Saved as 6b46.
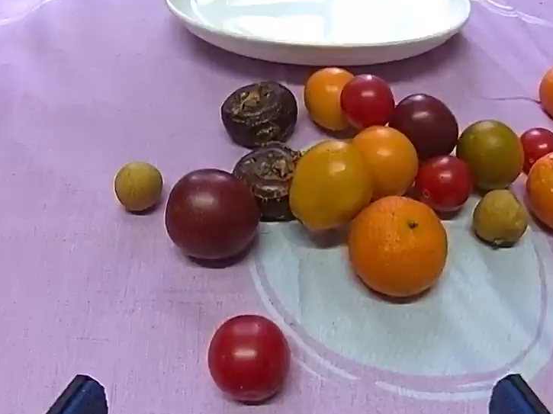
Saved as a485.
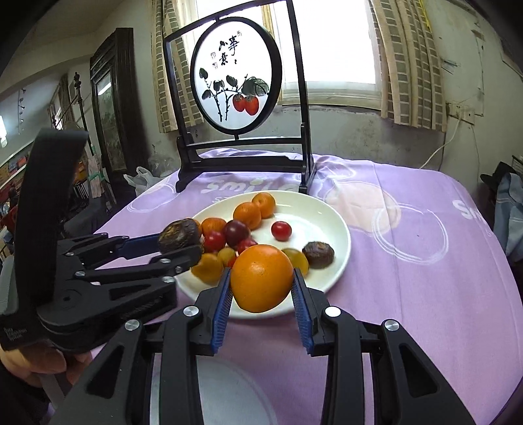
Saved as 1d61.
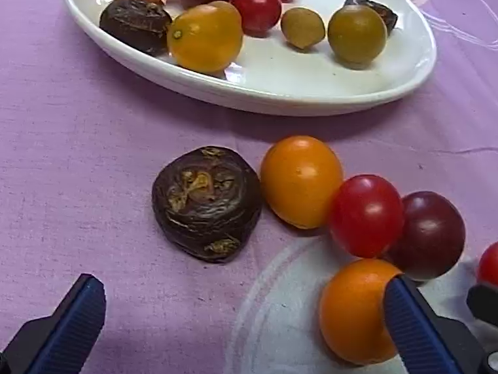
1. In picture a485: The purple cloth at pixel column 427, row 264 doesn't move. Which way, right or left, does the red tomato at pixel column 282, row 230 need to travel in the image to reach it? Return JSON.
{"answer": "right"}
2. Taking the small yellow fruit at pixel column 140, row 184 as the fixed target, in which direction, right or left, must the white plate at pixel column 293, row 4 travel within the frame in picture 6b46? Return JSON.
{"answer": "left"}
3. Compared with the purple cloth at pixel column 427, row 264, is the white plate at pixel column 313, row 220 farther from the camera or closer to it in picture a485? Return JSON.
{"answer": "farther"}
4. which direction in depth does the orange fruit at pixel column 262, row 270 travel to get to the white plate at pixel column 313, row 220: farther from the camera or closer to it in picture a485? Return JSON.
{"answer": "farther"}
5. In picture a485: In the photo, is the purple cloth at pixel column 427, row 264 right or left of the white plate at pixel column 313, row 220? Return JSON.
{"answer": "right"}
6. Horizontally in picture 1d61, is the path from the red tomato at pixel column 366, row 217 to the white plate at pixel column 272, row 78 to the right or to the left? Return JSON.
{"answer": "left"}
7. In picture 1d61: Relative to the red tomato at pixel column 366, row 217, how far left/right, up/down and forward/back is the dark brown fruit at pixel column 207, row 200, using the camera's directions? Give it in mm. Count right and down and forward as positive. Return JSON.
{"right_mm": -58, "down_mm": -6, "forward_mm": 10}
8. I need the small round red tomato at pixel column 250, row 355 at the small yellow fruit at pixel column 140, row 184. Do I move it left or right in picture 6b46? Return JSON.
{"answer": "left"}
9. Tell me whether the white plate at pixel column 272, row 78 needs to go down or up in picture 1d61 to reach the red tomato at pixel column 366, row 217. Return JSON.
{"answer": "down"}
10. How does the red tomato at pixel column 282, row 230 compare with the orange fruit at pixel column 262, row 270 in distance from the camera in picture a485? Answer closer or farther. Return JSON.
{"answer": "farther"}
